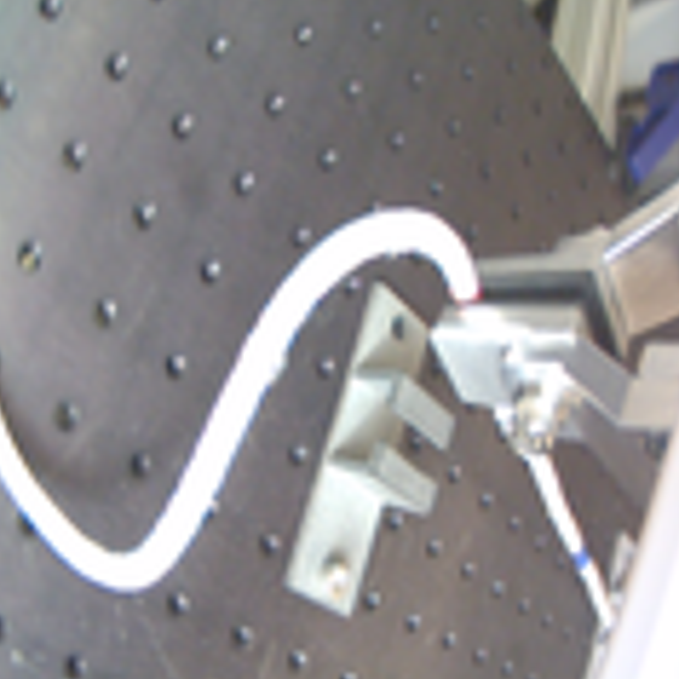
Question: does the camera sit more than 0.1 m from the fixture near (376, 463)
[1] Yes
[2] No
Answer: [1]

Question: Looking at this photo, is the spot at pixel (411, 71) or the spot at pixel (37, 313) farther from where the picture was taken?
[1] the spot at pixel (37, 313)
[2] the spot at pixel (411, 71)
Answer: [2]

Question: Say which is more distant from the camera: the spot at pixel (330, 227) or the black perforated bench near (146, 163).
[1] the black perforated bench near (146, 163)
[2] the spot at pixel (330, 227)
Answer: [2]

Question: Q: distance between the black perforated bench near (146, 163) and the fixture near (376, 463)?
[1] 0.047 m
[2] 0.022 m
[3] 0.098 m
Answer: [3]

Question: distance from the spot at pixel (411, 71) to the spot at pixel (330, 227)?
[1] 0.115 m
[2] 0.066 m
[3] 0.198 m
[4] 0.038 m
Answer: [2]

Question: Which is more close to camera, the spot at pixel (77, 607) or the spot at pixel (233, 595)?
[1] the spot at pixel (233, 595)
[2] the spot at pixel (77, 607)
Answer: [2]

